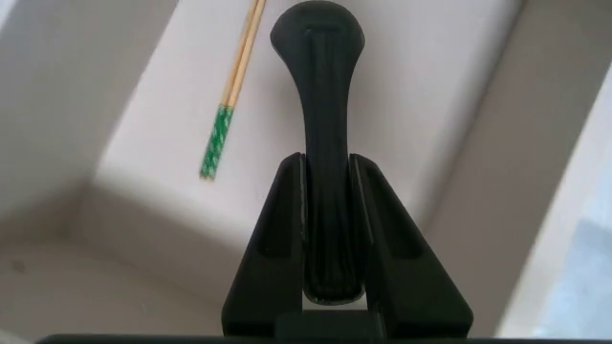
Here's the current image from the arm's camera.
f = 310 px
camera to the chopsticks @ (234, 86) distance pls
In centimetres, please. It's 31.6 centimeters away.
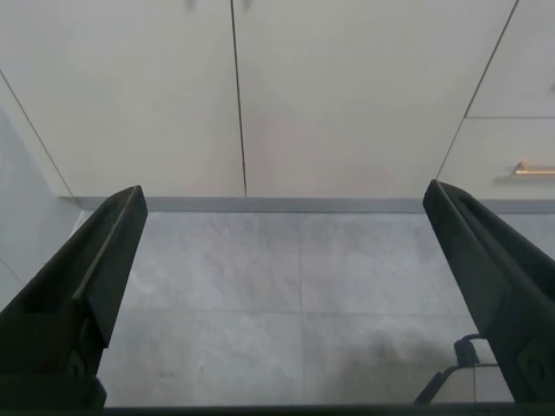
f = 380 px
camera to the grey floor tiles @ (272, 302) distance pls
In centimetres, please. It's 83.7 centimeters away.
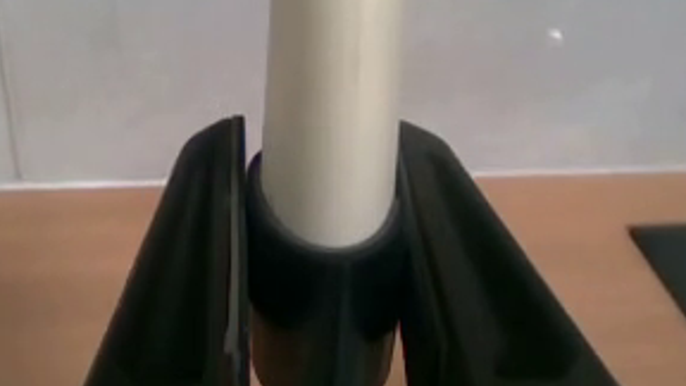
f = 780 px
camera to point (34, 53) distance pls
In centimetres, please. It's 54.8 centimeters away.
